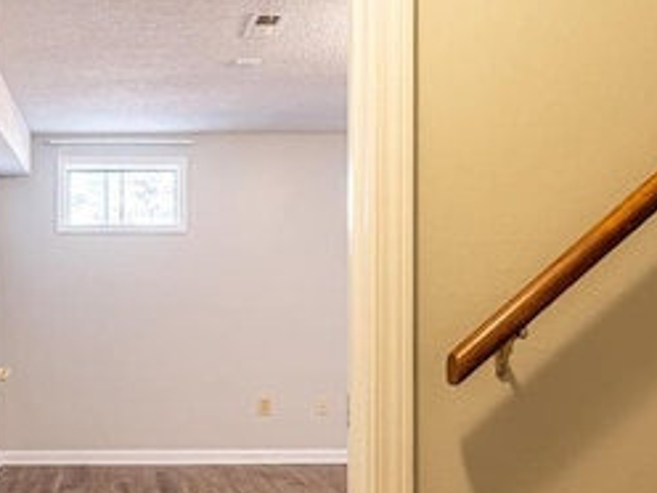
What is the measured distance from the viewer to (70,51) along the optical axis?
4.08 meters

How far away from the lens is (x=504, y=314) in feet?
4.08

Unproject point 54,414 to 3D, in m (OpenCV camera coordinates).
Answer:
(-1.99, 1.22, 5.81)

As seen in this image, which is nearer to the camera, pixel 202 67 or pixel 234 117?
pixel 202 67

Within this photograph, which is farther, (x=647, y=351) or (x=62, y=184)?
(x=62, y=184)

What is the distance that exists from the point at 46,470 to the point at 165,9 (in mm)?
3470

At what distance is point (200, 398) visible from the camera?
6023 millimetres

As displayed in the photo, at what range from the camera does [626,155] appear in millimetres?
1431

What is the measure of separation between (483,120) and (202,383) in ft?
16.2

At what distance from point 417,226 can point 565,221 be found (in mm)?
234

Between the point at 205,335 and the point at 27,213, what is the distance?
1567 millimetres

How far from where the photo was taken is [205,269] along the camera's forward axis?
20.0 ft

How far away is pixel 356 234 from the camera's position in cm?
135

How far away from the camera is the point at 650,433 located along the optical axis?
1.40 meters

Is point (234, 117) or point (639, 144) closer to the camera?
point (639, 144)

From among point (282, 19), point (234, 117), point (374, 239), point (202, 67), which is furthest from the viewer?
point (234, 117)

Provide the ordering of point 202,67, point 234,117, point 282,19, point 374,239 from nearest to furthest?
point 374,239 → point 282,19 → point 202,67 → point 234,117

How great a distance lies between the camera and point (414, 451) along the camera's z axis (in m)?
1.30

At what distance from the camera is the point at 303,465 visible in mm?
6030

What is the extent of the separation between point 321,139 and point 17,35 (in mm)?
2891

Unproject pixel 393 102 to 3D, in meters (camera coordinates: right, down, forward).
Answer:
(0.09, -0.21, 1.34)

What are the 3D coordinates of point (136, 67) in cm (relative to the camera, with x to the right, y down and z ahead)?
(-102, -93, 442)

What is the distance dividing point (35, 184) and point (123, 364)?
146cm
